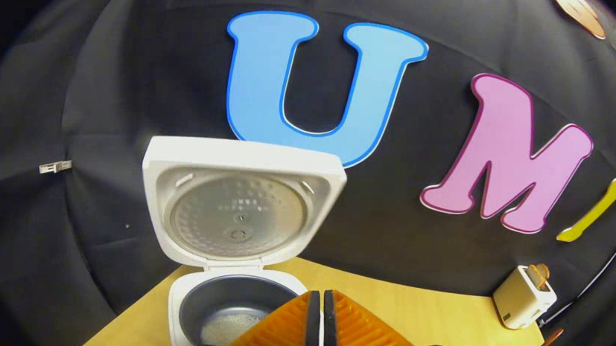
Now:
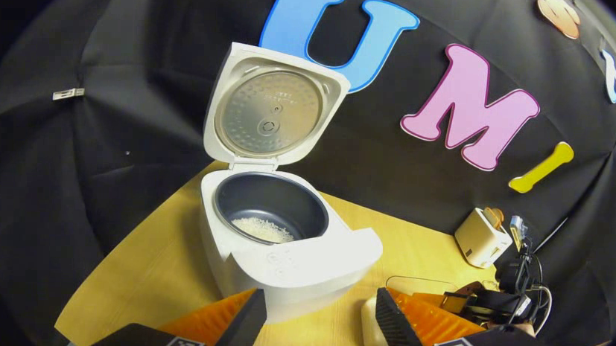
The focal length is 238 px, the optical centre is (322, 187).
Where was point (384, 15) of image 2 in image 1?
[377, 46]
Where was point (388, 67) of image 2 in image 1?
[396, 121]
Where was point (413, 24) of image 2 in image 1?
[419, 52]
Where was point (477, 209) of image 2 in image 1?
[519, 267]
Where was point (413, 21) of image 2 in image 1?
[419, 49]
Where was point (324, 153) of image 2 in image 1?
[331, 233]
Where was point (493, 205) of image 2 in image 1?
[538, 261]
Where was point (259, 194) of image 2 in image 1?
[241, 295]
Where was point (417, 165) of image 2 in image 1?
[447, 238]
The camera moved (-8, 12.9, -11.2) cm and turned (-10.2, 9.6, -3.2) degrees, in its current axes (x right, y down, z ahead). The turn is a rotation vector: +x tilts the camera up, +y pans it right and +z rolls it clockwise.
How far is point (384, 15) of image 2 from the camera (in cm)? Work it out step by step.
In image 1: (377, 46)
Lens distortion: too large to triangulate
Estimated depth ~ 37.1 cm
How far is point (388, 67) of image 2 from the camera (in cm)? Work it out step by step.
In image 1: (396, 121)
Lens distortion: too large to triangulate
Estimated depth ~ 45.9 cm
